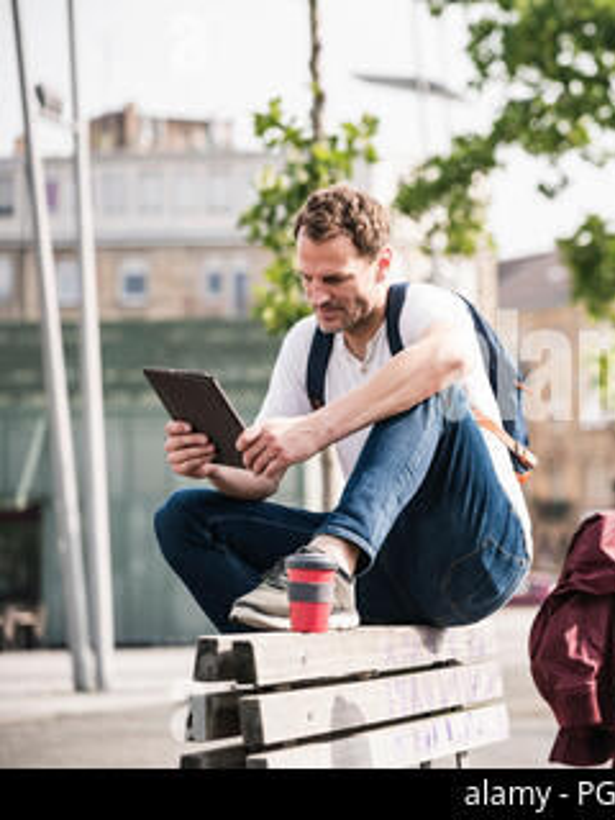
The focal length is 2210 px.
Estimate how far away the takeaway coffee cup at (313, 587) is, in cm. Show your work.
Endpoints: (310, 551), (310, 633)
Physical span: about 17.4 cm
Apparent span = 633 - 551 = 82 px
Distance from the camera = focal length * physical span / apparent span = 2210 * 17.4 / 82 = 469.0 cm
